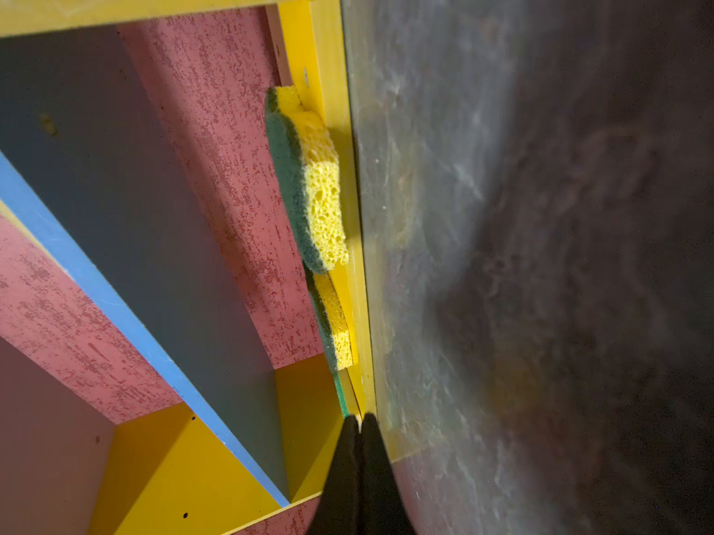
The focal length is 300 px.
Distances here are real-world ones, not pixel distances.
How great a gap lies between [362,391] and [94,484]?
0.42 metres

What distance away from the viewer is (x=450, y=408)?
11.6cm

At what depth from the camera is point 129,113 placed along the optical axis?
0.22m

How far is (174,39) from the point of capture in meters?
0.36

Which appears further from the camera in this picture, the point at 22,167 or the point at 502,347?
the point at 22,167

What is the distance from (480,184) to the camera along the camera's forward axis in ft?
0.21

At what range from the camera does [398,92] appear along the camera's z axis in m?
0.09

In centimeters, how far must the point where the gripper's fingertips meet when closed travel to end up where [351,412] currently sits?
31.7

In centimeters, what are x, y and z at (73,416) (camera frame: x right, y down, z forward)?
(-40.0, 19.5, 42.3)

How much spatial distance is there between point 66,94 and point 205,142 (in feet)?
1.02

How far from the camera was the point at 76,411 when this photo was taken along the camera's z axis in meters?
0.43

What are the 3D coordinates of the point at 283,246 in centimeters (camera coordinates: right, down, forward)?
(-14.6, -4.0, 59.5)

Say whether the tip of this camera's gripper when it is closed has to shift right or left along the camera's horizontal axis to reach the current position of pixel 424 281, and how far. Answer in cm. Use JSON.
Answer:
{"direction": "right", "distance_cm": 2.4}

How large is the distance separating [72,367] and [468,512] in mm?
783

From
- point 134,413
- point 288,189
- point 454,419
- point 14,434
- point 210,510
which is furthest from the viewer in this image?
point 134,413

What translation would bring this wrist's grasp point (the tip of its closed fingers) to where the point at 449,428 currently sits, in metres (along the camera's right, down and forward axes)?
(0.038, 0.012, 0.028)

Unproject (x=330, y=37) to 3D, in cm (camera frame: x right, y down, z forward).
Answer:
(-1.1, -8.6, 11.9)

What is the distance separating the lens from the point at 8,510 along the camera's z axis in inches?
12.31

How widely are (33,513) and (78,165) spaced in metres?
0.42

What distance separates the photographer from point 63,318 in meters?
0.53

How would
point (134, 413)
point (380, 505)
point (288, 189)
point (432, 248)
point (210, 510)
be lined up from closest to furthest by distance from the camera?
point (380, 505) < point (432, 248) < point (288, 189) < point (210, 510) < point (134, 413)

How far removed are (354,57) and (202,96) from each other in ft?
1.26

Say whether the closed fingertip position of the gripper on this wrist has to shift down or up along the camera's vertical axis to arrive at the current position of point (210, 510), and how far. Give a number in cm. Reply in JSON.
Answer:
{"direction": "down", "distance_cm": 26.1}

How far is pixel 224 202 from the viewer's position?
19.73 inches

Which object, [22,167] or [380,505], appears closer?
[380,505]

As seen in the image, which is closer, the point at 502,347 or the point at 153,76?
the point at 502,347

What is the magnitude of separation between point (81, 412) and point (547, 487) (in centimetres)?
59.8
